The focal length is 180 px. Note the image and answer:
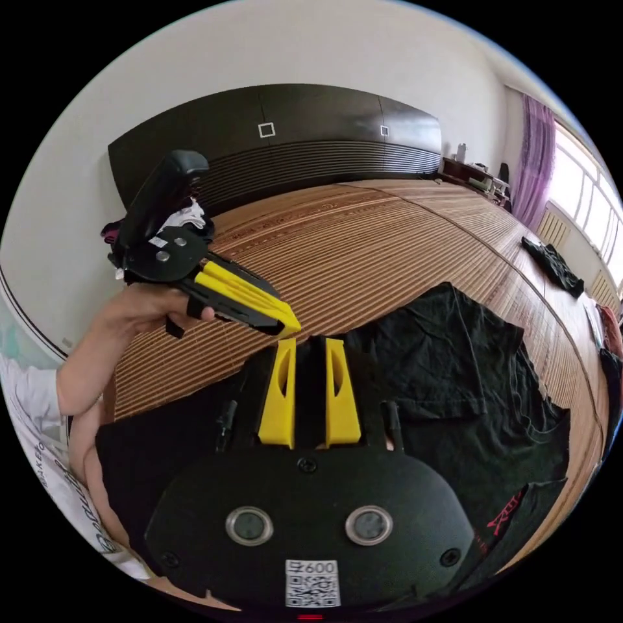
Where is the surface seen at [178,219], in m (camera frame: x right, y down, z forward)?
(-0.404, -0.307, 0.435)

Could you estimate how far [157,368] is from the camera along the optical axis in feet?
0.947

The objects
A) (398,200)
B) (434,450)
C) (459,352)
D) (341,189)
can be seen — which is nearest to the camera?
(434,450)

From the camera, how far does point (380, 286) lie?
1.155 feet

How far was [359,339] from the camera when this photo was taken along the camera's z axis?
28.3cm

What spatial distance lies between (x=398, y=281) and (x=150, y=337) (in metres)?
0.578

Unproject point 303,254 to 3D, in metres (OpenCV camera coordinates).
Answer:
(-0.012, -0.159, 0.436)

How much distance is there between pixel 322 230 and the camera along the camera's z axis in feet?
1.618

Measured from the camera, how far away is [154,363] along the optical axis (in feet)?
0.974

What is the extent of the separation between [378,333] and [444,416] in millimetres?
166

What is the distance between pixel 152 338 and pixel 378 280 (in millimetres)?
529

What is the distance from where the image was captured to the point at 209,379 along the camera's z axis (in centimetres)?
27.1

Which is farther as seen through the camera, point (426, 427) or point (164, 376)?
point (164, 376)

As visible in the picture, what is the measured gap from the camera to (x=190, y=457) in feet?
0.631

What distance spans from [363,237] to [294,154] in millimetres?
803

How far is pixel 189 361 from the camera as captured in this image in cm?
29.4

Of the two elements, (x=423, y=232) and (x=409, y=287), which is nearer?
(x=409, y=287)

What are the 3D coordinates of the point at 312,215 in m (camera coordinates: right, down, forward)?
(0.014, -0.354, 0.571)

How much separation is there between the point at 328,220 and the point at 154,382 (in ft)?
2.080

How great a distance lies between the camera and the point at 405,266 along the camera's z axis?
382 mm

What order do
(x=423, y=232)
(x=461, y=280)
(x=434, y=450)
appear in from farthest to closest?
1. (x=423, y=232)
2. (x=461, y=280)
3. (x=434, y=450)

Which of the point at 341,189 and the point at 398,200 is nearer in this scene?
the point at 398,200

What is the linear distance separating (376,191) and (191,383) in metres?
1.005
